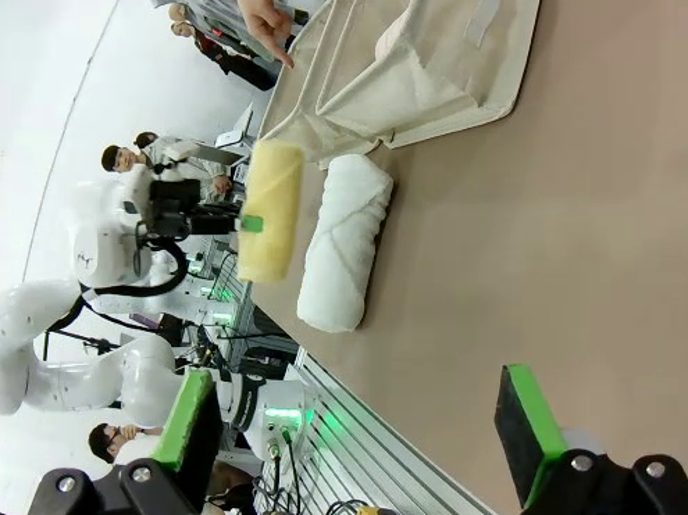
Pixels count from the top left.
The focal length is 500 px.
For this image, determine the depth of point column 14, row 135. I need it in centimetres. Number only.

415.4

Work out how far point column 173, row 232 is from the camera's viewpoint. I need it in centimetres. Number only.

74.4

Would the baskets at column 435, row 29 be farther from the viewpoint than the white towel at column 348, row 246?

no

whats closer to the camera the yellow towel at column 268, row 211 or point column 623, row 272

point column 623, row 272

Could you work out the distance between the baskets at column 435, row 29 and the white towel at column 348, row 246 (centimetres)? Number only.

27.5

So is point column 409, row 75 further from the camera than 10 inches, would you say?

yes

